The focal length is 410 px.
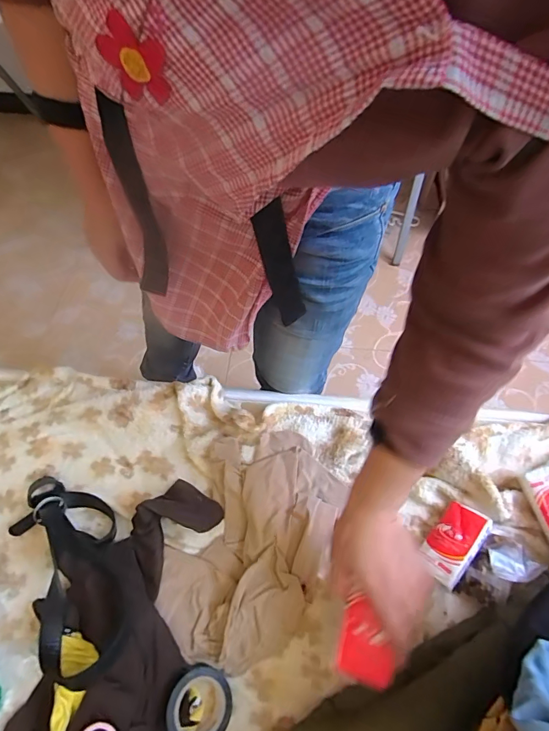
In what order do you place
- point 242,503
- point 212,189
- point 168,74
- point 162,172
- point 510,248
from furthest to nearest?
point 242,503, point 162,172, point 212,189, point 510,248, point 168,74

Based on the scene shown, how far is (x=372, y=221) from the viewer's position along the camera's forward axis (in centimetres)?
44.9

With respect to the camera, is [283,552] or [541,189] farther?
[283,552]

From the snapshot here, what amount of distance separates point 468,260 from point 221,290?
0.30m

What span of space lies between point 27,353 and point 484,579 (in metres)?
1.30

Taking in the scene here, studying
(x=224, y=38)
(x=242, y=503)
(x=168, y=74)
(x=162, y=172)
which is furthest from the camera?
(x=242, y=503)

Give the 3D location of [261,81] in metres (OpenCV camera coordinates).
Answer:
(-0.007, -0.144, 0.208)

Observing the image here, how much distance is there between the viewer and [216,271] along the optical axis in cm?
50.0

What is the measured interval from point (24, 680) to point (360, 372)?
3.176 feet

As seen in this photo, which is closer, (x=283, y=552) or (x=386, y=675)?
(x=386, y=675)

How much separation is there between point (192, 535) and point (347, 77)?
0.52 meters

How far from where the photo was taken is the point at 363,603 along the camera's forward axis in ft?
1.38

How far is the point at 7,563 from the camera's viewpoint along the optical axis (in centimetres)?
52.7

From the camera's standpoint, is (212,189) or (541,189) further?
(212,189)

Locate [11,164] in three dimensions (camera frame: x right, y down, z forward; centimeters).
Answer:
(-106.4, -81.3, 166.4)

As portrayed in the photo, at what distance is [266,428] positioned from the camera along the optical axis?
60.3 centimetres

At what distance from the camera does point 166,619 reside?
48.3cm

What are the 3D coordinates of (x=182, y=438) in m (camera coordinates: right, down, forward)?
(-0.134, 0.107, 0.604)

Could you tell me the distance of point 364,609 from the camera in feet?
1.38

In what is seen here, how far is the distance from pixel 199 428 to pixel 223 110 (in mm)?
460

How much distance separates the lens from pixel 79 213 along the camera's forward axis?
1.56 metres

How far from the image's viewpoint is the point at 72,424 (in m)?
0.61

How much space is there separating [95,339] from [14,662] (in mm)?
968
